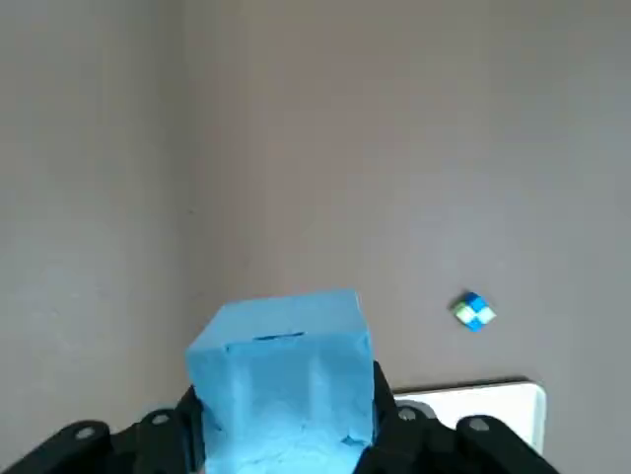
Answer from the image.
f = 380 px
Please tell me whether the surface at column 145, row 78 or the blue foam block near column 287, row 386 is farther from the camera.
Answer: It would be the surface at column 145, row 78.
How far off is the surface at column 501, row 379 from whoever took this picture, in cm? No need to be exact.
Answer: Looks like 59 centimetres.
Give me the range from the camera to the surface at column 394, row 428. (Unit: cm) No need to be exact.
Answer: Somewhere near 10 centimetres.
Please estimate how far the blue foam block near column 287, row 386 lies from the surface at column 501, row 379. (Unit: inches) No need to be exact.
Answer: Roughly 23 inches in a straight line.
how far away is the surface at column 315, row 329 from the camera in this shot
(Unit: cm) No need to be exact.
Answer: The surface at column 315, row 329 sits about 13 centimetres away.
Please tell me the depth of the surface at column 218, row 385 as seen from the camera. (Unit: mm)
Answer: About 122 millimetres from the camera.
